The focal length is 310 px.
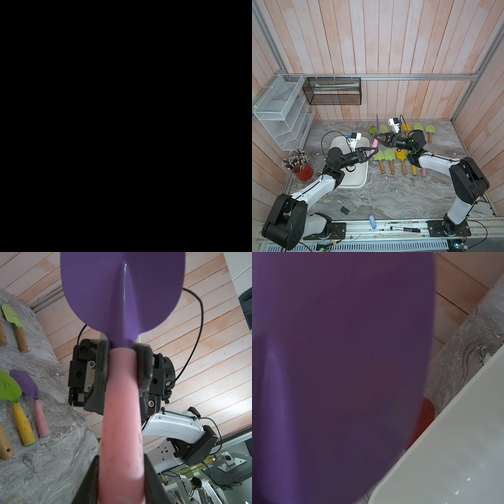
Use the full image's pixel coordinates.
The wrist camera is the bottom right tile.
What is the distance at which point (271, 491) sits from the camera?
0.237ft

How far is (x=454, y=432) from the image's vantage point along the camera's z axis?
16.68 inches

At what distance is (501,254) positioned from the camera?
65.7cm

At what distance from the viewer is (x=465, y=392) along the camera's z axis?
1.360 feet

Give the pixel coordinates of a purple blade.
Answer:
(264,294)

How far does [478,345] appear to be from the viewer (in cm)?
56.8

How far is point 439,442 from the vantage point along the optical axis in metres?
0.424

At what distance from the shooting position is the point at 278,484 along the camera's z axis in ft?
0.237

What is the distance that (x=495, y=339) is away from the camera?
54.7 cm
